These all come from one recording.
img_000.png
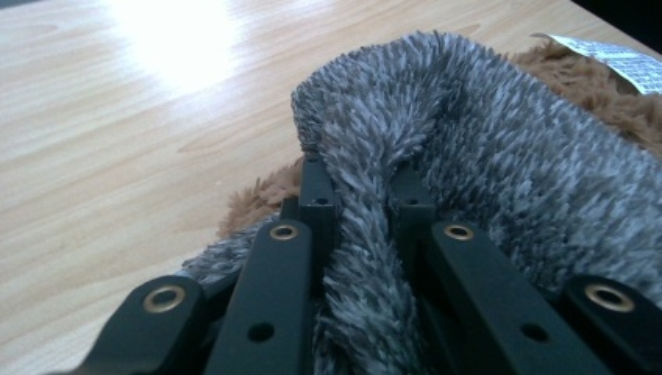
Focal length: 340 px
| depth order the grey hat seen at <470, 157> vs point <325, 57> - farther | point <325, 57> |
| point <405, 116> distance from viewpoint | 10.1 centimetres |
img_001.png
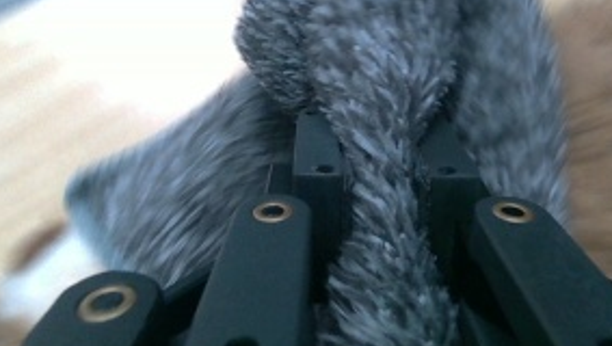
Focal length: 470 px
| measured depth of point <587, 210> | 24.2 centimetres |
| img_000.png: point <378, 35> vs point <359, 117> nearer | point <359, 117> |
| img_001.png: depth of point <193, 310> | 7.5 centimetres |
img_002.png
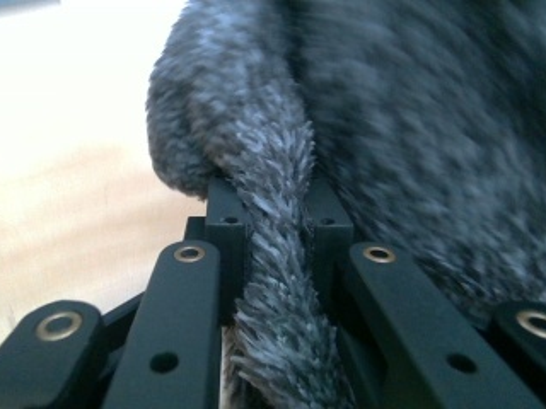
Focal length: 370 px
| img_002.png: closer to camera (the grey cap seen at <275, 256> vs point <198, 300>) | point <198, 300> |
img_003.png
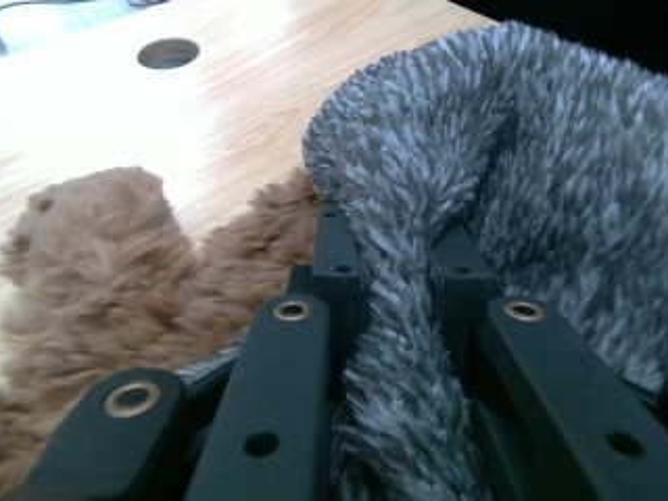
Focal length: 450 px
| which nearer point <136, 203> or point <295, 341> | point <295, 341> |
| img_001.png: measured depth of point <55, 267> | 25.9 centimetres |
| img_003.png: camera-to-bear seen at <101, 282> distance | 21.5 centimetres |
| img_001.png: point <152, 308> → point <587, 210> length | 24.7 centimetres |
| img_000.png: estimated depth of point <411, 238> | 8.5 centimetres |
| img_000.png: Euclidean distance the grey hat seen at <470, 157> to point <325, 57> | 22.7 centimetres |
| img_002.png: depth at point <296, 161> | 9.7 centimetres |
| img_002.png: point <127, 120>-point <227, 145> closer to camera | point <227, 145> |
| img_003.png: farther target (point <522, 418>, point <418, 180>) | point <418, 180> |
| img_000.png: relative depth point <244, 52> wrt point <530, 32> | -7.1 centimetres |
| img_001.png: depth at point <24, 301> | 25.0 centimetres |
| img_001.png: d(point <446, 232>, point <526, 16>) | 6.6 centimetres |
